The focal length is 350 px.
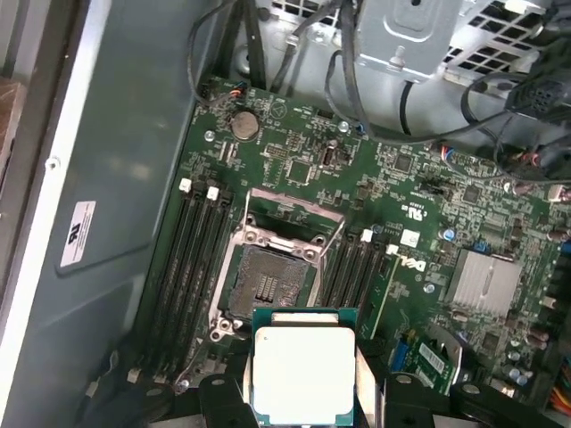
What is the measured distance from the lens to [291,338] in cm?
14.3

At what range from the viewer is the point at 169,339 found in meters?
0.277

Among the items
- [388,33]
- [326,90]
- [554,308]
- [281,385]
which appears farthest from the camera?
[554,308]

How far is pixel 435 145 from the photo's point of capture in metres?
0.268

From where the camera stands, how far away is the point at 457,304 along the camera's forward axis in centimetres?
27.6

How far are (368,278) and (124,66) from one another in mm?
210

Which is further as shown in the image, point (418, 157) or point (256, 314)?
point (418, 157)

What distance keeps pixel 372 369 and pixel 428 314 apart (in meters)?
0.180

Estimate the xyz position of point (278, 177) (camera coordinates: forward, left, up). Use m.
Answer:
(0.270, 0.005, 0.031)

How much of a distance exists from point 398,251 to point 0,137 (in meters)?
0.330

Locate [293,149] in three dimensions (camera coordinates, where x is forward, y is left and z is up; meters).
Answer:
(0.269, -0.006, 0.053)

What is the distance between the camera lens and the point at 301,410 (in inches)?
5.72

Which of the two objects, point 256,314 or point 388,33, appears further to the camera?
point 388,33

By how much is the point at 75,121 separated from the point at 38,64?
0.022 m

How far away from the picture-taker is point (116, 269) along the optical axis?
218 millimetres

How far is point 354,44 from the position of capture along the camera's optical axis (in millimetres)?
192

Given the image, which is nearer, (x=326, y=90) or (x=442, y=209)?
(x=326, y=90)

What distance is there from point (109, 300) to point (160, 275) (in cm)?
5.1

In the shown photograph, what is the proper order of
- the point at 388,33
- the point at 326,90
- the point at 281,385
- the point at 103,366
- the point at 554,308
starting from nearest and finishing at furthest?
the point at 281,385 < the point at 388,33 < the point at 326,90 < the point at 103,366 < the point at 554,308

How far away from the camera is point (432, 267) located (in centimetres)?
27.5

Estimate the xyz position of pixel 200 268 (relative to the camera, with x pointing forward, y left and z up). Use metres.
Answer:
(0.272, 0.066, -0.039)

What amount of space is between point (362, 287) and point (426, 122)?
5.56 inches

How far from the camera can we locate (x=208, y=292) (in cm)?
27.4
